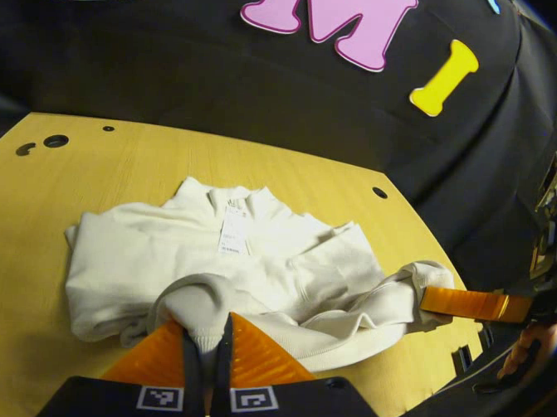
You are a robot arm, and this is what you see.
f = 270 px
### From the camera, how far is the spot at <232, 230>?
I'd estimate 15 in.

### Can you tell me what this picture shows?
A gripper with orange fingers is holding part of a cream-white garment on a light wooden table, with a second orange-tipped gripper at the right and colourful letters on a black backdrop behind.

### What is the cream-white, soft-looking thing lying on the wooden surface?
It is a piece of clothing that looks like a sweater or sweatshirt.

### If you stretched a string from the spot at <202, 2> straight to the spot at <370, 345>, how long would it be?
approx 21 in

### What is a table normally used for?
Holding things or working on.

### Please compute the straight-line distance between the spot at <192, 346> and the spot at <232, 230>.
Roughly 11 in.

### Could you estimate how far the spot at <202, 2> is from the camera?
11 in.

